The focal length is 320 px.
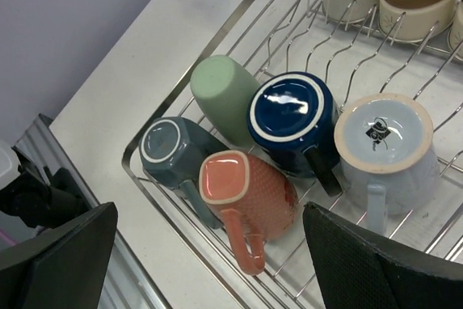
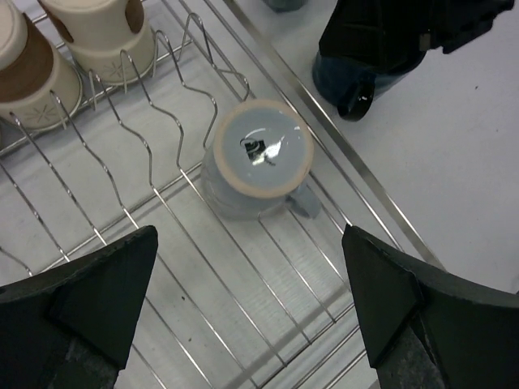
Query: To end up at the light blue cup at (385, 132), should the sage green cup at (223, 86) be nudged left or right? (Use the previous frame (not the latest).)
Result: right
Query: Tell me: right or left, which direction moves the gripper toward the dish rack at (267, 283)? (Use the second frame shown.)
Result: right
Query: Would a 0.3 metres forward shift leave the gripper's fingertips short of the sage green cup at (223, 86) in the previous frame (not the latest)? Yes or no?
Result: no
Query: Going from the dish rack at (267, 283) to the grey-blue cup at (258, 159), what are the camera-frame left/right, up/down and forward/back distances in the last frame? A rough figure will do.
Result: 0.01 metres to the left, 0.11 metres up, 0.10 metres back
